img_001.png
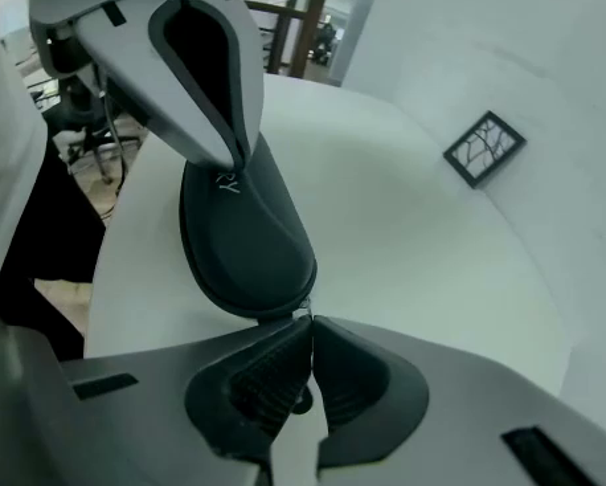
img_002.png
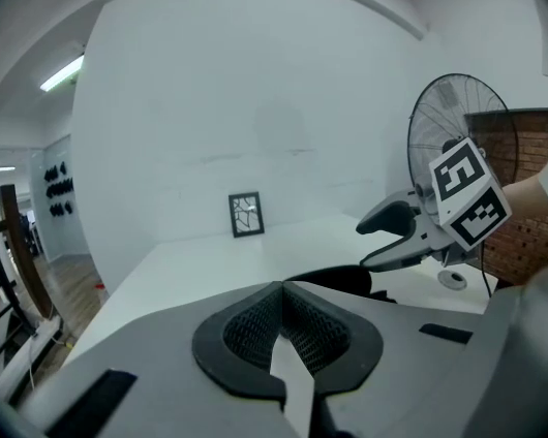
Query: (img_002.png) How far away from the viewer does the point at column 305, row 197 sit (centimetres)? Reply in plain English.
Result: The point at column 305, row 197 sits about 61.5 centimeters away.
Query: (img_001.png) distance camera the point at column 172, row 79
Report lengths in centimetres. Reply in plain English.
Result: About 6.2 centimeters.
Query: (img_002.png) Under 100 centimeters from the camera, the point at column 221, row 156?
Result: Yes.
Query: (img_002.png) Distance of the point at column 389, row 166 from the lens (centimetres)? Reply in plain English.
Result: I'd say 66.9 centimeters.
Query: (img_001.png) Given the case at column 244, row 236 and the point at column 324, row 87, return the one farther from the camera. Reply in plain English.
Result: The point at column 324, row 87 is further.
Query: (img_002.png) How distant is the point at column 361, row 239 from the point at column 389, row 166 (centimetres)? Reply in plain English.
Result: Roughly 52.5 centimeters.
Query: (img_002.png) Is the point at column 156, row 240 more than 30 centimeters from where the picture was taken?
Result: Yes.
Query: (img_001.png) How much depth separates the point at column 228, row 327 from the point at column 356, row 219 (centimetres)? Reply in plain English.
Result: The point at column 356, row 219 sits 7.9 centimeters further back.
